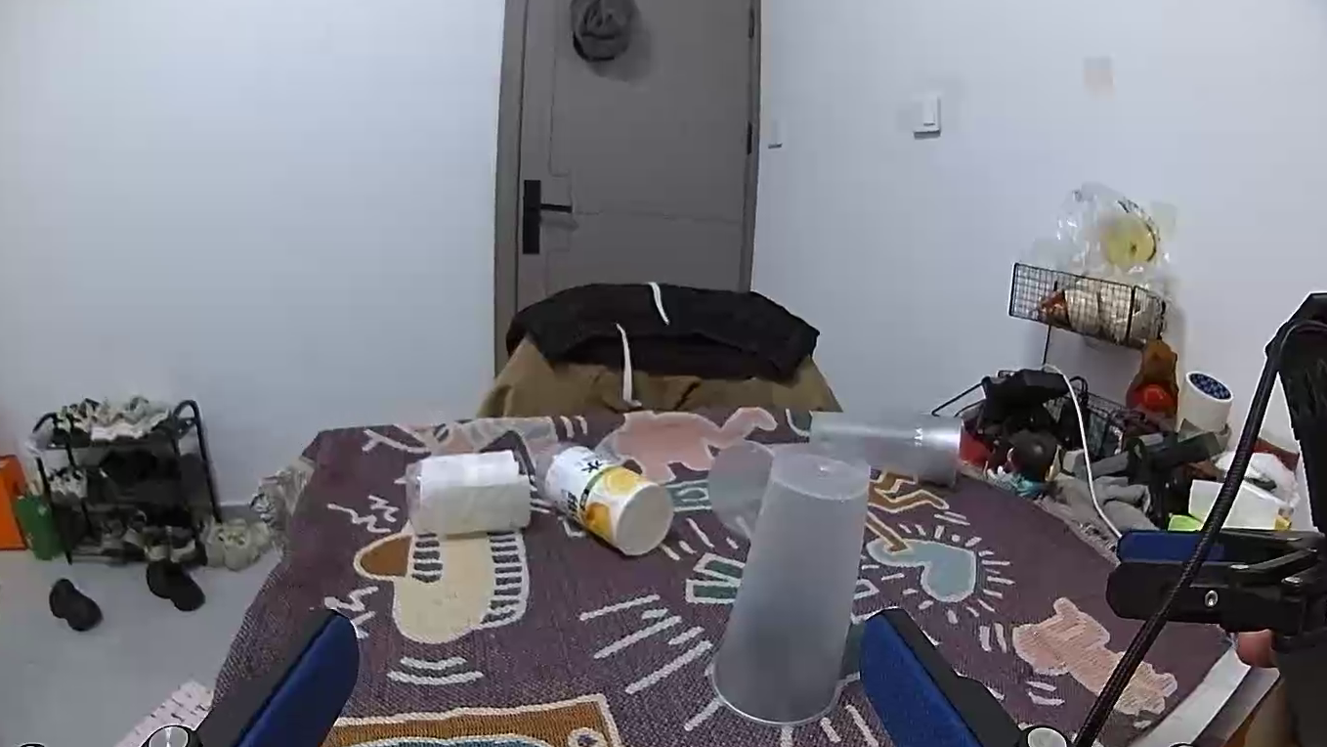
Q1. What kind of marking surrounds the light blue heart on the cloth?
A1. short radiating white lines

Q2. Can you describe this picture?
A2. A robot's blue-and-black gripper reaches over a cloth-covered table holding clear cups, a white roll and a yellow-and-white container, with a closed door and cluttered racks in the background.

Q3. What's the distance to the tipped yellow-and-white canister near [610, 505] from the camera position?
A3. 18.9 inches

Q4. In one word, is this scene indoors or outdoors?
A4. Indoors

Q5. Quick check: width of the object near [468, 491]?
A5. 2.8 inches

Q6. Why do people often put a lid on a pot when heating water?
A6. A lid traps heat, so the water boils sooner.

